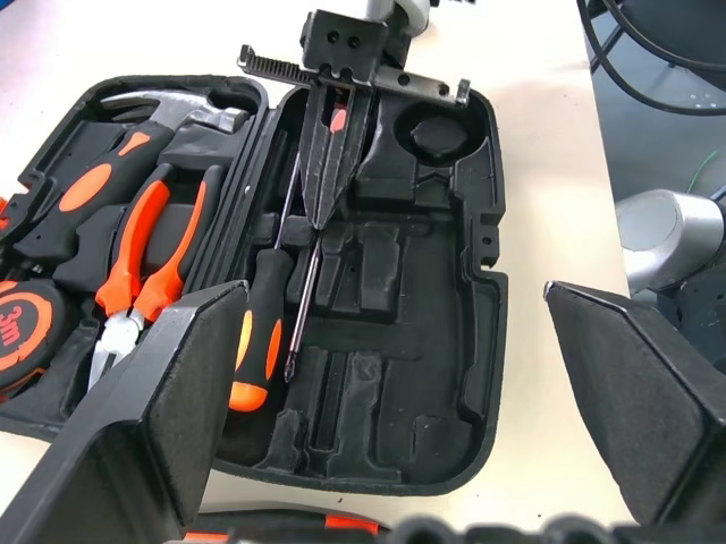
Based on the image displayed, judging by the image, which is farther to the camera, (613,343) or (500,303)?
(500,303)

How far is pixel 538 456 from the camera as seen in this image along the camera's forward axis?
205 millimetres

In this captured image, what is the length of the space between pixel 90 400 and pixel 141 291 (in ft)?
0.633

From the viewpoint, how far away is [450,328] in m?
0.232

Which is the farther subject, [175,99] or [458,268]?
[175,99]

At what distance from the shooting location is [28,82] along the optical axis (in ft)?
1.265

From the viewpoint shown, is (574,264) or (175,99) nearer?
(574,264)

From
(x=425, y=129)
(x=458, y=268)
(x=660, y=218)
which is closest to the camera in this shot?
(x=458, y=268)

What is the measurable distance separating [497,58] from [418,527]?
0.373 m

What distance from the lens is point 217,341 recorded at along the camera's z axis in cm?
8.4

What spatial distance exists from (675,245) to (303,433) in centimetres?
36.8

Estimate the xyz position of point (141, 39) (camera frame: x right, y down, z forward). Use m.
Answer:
(-0.202, -0.213, 0.405)

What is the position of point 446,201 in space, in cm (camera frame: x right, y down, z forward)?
(5.0, -4.1, 26.4)

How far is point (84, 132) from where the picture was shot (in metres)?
0.304

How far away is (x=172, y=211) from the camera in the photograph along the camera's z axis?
0.878 ft

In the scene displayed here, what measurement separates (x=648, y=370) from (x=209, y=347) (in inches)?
2.84

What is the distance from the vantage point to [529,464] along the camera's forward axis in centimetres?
20.4

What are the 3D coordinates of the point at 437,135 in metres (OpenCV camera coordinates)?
(0.049, -0.087, 0.286)

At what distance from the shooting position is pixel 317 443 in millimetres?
199

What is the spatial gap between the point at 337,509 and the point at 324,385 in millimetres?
55

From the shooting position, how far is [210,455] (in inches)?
3.15

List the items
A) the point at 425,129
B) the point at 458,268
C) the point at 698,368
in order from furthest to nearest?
the point at 425,129 > the point at 458,268 > the point at 698,368

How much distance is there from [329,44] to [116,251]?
0.161m
